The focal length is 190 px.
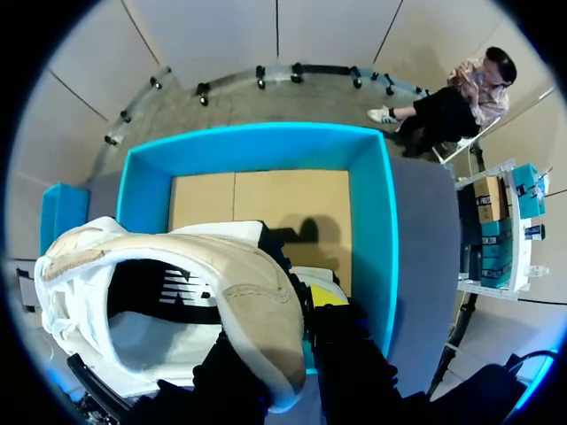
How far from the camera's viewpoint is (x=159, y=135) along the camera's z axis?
3.745ft

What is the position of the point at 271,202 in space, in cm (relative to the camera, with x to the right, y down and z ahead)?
(-4.3, -2.7, 32.5)

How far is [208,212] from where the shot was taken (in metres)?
0.32

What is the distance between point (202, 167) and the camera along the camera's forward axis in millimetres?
292

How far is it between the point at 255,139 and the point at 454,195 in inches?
19.04

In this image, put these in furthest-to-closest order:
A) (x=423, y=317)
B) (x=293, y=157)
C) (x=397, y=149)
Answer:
(x=397, y=149)
(x=423, y=317)
(x=293, y=157)

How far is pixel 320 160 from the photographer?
11.62 inches

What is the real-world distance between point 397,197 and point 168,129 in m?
1.65

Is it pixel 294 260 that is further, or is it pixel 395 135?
pixel 395 135

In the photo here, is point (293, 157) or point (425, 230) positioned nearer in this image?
point (293, 157)

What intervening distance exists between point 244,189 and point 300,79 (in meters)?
1.43

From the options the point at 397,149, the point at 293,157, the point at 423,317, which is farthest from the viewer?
the point at 397,149

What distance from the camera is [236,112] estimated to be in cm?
119.0

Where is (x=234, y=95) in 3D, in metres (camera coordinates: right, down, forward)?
(-0.501, -0.994, 1.214)

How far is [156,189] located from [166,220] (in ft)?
0.22

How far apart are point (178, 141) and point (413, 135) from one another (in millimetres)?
1532

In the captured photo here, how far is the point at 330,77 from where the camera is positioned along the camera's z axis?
1.28 meters

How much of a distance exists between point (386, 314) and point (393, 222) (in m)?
0.11

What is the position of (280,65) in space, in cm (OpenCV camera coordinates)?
(-13.2, -126.9, 117.3)

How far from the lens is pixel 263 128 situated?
0.20 m

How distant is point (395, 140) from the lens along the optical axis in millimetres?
1213

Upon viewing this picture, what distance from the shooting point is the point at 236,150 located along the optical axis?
0.812ft

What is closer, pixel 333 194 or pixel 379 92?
pixel 333 194
